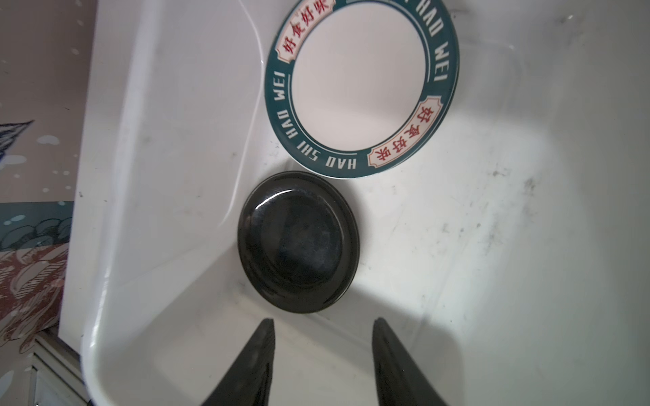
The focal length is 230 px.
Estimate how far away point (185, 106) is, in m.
0.18
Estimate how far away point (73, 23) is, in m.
0.42
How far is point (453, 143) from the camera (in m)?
0.22
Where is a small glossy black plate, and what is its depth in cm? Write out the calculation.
Position in the image: (299, 242)
Endpoints: (294, 171), (302, 313)
Span in pixels = sqrt((302 - 294)^2 + (313 - 171)^2) = 142 px
Physical span ≈ 14.9 cm
Distance = focal length * physical span / span in pixels = 230 * 14.9 / 142 = 24.1 cm
